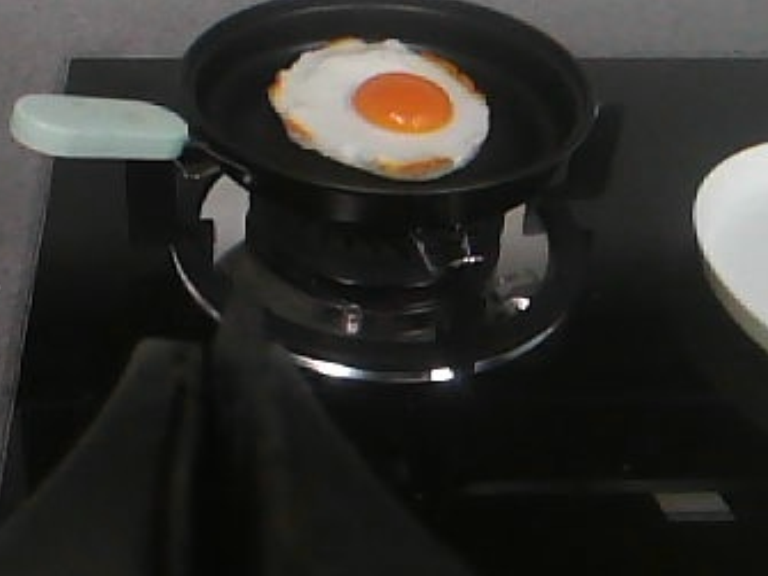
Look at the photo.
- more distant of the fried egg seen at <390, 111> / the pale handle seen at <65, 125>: fried egg
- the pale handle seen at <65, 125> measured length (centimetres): 6
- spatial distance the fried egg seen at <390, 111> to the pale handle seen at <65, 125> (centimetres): 14
